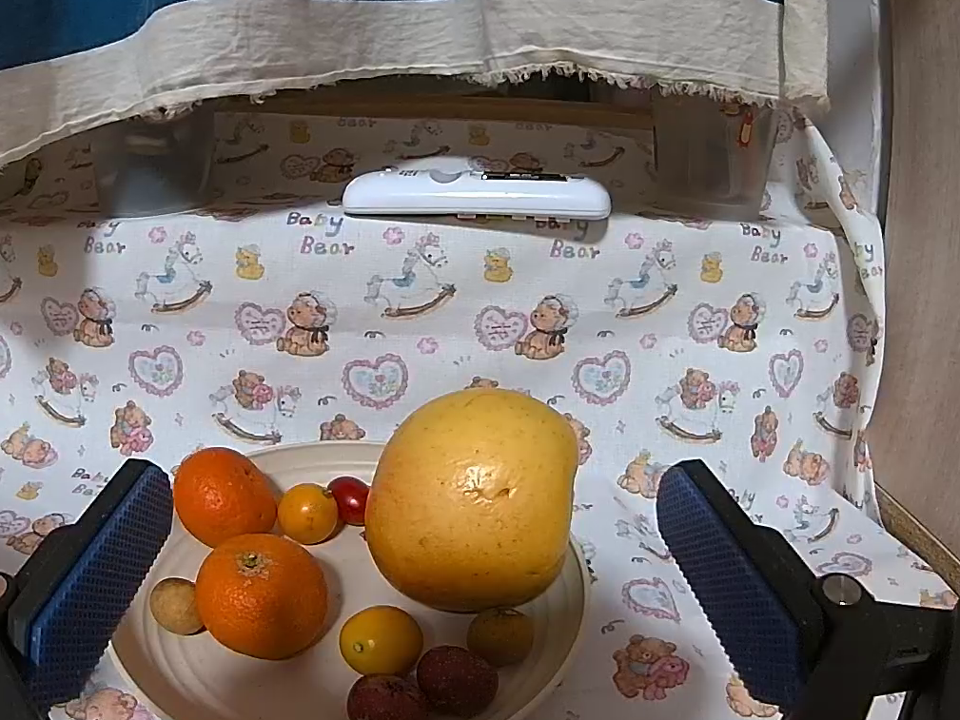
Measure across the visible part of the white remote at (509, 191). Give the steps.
Actual size ≈ 13.8 cm
Edges: (346, 187), (609, 194)
Size in the image = √((609 − 346)² + (194 − 187)²) = 263 px
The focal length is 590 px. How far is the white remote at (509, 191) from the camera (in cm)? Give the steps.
Distance = focal length × actual size ÷ size in the image = 590 × 13.8 ÷ 263 = 31.0 cm
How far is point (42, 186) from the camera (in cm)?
39.6
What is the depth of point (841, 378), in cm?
31.8
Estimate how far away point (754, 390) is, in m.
0.315
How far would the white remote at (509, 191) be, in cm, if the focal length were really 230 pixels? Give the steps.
Distance = focal length × actual size ÷ size in the image = 230 × 13.8 ÷ 263 = 12.1 cm
